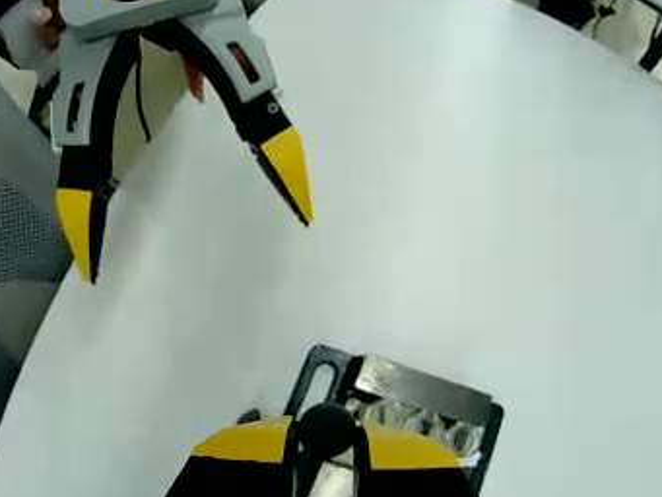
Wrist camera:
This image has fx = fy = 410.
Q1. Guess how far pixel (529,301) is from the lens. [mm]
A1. 284 mm

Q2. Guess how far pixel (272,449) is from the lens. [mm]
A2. 88 mm

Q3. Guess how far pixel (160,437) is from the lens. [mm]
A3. 224 mm

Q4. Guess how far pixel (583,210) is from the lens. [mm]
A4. 323 mm

